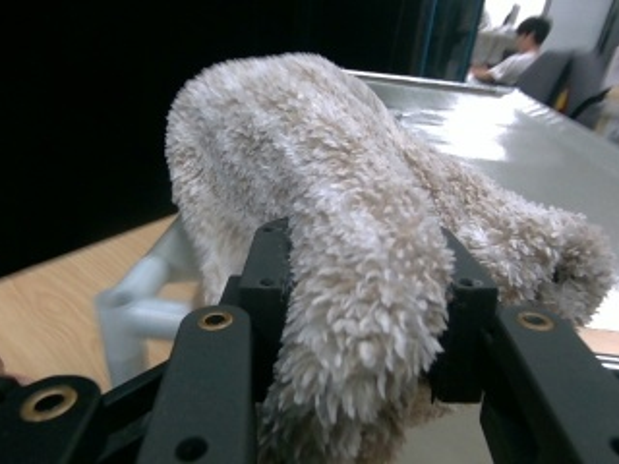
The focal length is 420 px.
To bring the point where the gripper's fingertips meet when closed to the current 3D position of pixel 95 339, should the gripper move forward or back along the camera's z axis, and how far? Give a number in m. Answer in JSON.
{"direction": "forward", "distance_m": 0.258}

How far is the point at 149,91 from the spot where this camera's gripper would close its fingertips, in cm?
111.7

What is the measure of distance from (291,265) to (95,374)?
0.321m

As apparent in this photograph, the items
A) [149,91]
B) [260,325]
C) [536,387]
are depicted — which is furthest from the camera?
[149,91]

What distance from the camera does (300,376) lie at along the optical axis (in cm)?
7.1

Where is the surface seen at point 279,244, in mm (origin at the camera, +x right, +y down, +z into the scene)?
(-6, 3, 91)

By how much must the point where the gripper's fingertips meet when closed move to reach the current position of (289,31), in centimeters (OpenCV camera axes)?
(-8.0, -69.1, 132.0)

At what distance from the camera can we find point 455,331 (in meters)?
0.077

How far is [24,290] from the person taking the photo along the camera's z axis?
0.419 m

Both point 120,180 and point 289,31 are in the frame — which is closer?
point 120,180

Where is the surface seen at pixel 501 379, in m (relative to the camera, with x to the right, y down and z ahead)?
(0.032, 0.025, 0.070)

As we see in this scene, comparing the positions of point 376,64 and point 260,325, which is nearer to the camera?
point 260,325

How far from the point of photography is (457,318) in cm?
7.7

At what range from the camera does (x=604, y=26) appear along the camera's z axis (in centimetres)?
319.2

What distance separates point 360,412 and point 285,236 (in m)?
0.041

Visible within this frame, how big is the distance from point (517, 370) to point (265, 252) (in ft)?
0.166

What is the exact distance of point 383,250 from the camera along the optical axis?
0.079 metres

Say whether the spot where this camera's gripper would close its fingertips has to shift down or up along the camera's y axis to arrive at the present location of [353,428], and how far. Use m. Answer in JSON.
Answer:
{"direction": "down", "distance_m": 0.025}

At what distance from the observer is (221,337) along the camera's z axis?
68 millimetres

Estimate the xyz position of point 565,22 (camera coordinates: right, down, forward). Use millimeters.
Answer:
(1911, -1568, 3079)

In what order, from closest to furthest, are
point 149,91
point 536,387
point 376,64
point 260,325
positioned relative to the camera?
point 536,387 → point 260,325 → point 149,91 → point 376,64

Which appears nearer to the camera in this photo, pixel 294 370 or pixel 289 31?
pixel 294 370

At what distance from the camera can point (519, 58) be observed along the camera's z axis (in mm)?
2765

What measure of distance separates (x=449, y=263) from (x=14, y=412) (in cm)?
7.3

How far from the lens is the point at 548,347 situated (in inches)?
2.54

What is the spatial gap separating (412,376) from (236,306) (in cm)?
3.5

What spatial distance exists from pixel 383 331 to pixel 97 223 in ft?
3.770
